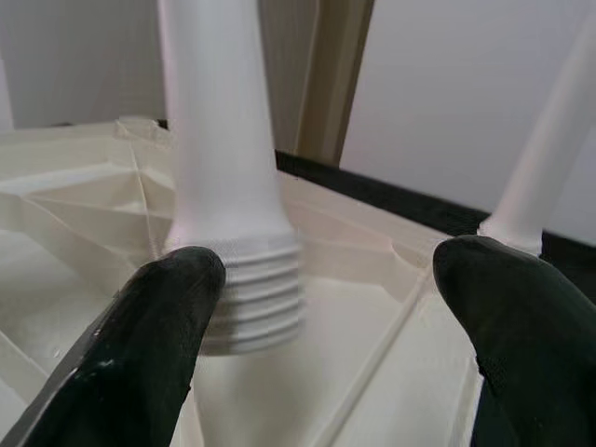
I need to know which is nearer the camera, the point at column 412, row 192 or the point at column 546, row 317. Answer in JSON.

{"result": "point at column 546, row 317"}

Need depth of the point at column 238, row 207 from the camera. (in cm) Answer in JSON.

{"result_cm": 10.5}

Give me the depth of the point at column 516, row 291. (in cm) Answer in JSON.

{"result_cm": 7.2}

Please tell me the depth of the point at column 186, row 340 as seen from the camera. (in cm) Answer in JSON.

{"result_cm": 7.3}

